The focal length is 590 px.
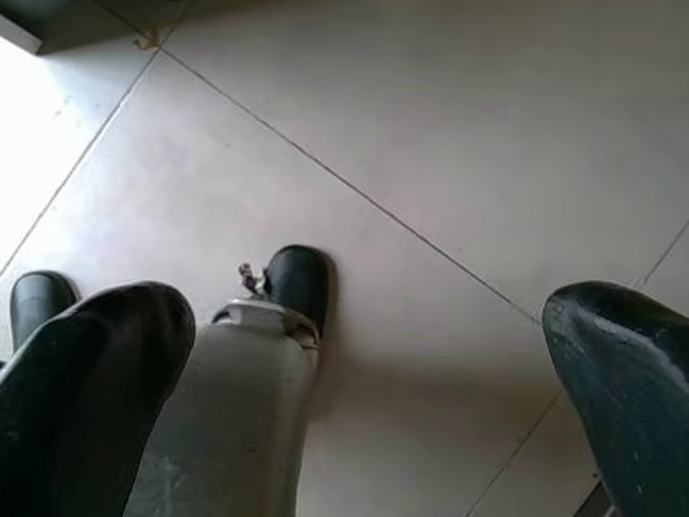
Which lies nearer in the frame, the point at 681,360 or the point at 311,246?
the point at 681,360

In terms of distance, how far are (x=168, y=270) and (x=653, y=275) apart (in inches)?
21.00

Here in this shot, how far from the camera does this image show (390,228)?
63.5cm

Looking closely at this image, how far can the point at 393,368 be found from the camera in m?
0.649

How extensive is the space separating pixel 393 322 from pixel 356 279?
6.3cm

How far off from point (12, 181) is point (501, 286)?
0.550 m

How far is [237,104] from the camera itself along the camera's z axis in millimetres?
626

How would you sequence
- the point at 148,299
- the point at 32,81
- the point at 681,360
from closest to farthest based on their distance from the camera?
the point at 681,360 → the point at 148,299 → the point at 32,81

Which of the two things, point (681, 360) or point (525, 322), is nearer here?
point (681, 360)

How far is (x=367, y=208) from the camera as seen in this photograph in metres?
0.634

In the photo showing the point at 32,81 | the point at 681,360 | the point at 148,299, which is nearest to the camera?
the point at 681,360

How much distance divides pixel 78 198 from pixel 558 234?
1.724 ft

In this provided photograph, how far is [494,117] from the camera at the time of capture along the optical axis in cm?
63.0

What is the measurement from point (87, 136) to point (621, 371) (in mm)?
651

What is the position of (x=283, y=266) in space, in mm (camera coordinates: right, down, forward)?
(-63, 9, 612)

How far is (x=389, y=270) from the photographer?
638mm

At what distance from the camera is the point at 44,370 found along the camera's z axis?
0.064 meters

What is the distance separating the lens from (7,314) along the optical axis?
64.6 cm

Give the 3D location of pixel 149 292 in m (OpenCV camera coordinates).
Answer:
(-0.031, 0.005, 0.093)

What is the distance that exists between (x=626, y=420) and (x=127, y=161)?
62.8cm

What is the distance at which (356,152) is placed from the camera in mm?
630

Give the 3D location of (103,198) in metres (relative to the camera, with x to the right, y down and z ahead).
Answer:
(-0.265, -0.066, 0.634)

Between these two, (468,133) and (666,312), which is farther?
(468,133)
